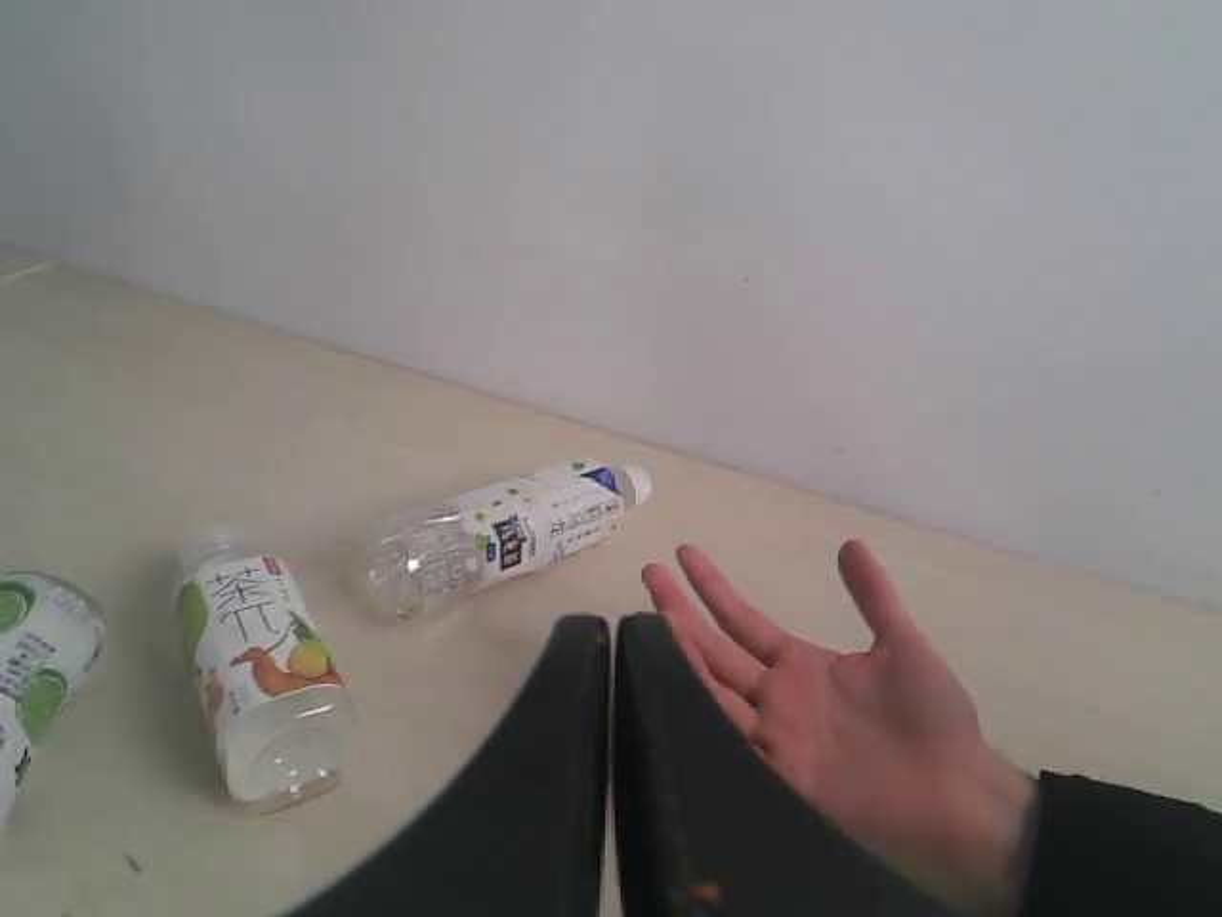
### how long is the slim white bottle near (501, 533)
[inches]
8.5

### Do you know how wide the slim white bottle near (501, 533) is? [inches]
2.4

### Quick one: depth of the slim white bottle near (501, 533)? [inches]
23.0

